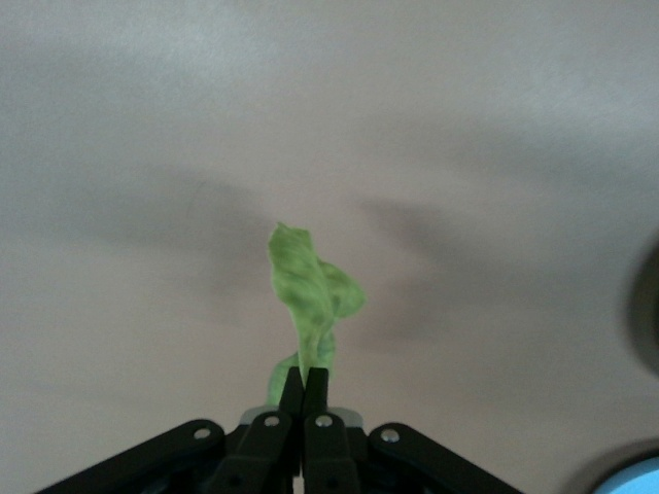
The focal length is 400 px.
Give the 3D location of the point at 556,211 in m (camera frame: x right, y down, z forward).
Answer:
(0.170, -0.030, 0.300)

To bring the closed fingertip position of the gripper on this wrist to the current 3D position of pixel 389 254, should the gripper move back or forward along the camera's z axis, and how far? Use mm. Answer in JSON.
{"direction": "forward", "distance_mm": 155}

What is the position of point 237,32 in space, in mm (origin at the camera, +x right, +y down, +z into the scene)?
(-65, -150, 271)

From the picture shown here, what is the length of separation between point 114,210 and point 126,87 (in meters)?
0.095

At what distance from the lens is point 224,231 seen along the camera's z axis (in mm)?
320

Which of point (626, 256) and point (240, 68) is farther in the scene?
point (626, 256)

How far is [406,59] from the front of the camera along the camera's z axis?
10.65 inches

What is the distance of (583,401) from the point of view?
0.356m

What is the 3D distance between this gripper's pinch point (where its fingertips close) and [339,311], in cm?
4.0

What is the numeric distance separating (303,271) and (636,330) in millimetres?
315

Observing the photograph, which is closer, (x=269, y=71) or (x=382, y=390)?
(x=269, y=71)

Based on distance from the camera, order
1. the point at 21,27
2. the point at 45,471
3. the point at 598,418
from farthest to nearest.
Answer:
the point at 45,471
the point at 598,418
the point at 21,27

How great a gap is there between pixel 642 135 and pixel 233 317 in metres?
0.342

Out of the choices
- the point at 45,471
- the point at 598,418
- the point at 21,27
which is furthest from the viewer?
the point at 45,471

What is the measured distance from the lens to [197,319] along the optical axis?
35.0 cm

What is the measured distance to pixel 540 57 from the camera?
266mm

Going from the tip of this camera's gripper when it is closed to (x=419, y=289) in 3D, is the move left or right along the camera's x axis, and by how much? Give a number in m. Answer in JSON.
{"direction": "right", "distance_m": 0.082}

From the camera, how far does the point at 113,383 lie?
1.249ft

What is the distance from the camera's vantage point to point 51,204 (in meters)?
0.321

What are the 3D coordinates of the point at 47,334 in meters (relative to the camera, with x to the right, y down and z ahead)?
(-0.264, 0.077, 0.366)

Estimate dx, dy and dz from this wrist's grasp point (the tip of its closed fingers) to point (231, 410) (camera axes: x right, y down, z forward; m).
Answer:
(-0.087, 0.091, 0.218)

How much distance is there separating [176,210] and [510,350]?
30.3cm

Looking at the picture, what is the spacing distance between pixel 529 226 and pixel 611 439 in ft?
0.754

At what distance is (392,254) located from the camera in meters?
0.319

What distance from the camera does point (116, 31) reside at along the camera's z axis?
27.5cm

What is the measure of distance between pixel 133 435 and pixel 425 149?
1.288 feet

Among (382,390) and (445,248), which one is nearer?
(445,248)
